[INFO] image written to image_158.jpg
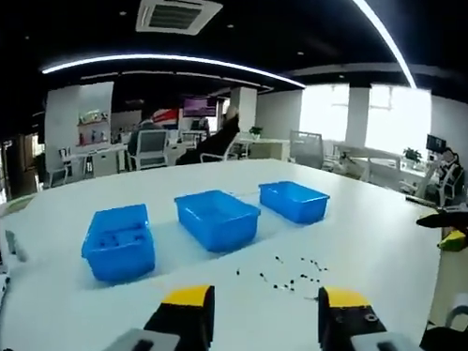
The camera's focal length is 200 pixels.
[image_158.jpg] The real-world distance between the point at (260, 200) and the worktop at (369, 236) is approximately 31 cm.
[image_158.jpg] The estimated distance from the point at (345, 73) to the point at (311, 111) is 145 cm.
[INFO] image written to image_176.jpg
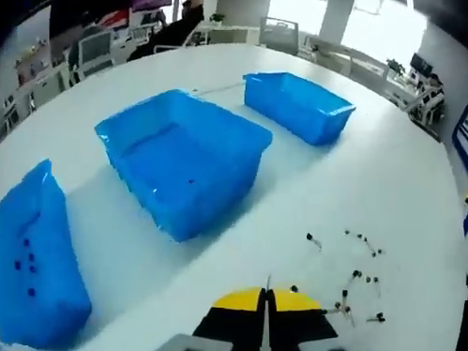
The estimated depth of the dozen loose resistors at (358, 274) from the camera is 13 cm.
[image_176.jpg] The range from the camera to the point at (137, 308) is 11 cm.
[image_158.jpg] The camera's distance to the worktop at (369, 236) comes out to 35 cm.
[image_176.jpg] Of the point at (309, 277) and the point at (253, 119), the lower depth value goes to the point at (309, 277).
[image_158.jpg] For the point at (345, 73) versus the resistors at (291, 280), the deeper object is the point at (345, 73).
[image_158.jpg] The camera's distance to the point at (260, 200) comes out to 55 cm.
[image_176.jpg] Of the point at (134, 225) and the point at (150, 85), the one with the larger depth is the point at (150, 85).
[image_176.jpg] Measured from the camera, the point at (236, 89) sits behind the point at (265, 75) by 6 cm.
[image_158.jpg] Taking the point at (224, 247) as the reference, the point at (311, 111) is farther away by 433 cm.
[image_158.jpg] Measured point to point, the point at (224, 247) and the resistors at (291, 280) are 13 cm apart.
